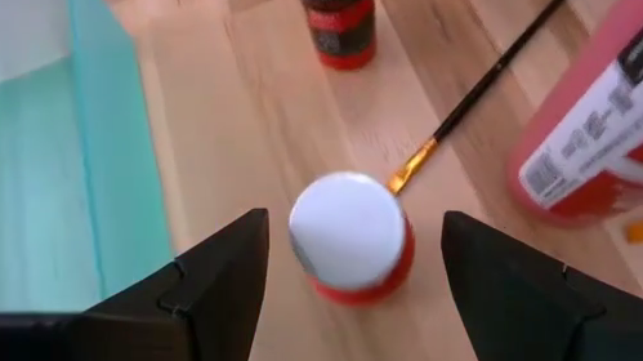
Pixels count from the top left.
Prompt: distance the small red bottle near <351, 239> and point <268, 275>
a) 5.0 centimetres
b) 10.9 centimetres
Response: b

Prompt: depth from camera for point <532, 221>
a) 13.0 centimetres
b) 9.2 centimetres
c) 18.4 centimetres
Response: c

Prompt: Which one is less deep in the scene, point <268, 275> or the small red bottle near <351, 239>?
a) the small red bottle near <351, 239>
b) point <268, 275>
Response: a

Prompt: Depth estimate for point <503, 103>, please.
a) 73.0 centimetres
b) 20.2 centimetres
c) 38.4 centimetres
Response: b

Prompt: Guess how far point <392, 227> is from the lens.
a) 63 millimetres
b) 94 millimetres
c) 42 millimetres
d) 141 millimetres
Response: b

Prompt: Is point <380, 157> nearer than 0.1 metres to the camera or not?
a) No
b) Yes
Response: a

